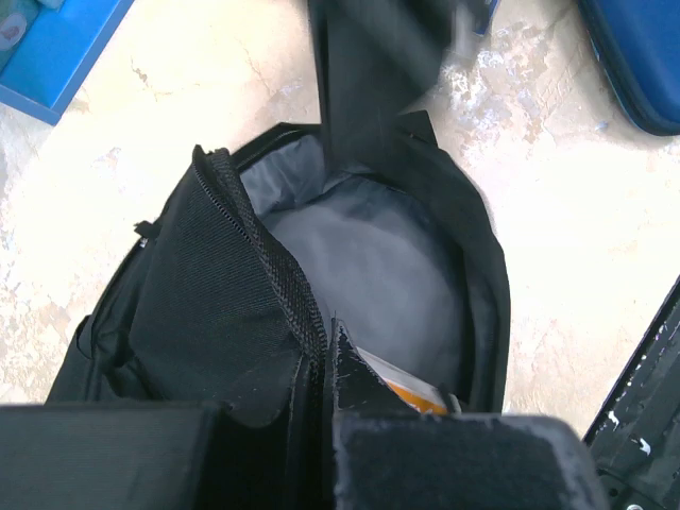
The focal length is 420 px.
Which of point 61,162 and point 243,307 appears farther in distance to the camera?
point 61,162

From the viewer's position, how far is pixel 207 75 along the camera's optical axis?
35.4 cm

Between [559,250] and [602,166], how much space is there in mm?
75

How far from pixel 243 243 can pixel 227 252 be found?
0.037 feet

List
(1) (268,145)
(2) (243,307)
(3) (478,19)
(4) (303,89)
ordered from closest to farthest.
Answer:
(2) (243,307), (3) (478,19), (1) (268,145), (4) (303,89)

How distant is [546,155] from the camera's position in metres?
0.33

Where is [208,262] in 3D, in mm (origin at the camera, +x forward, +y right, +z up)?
(150, -50, -2)

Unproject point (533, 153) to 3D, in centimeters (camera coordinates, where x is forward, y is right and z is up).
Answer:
(33.0, 15.0, 8.4)

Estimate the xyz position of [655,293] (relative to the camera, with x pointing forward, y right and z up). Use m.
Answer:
(0.319, 0.240, -0.028)

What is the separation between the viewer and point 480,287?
299 millimetres

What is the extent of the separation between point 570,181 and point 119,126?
15.02 inches

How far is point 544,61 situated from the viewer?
0.33 metres

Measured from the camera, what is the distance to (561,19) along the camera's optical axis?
0.33 m

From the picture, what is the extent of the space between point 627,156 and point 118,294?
419 millimetres

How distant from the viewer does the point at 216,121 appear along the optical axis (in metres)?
0.35

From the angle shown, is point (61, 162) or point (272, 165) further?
point (61, 162)

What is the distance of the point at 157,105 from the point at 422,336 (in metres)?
0.30

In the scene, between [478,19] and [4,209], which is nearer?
[478,19]

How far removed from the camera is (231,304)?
14.6cm

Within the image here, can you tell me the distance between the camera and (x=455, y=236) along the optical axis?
0.30m

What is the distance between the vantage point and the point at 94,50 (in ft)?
1.16

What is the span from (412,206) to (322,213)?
0.228 feet

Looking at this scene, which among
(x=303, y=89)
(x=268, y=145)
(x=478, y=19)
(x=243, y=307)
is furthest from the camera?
(x=303, y=89)
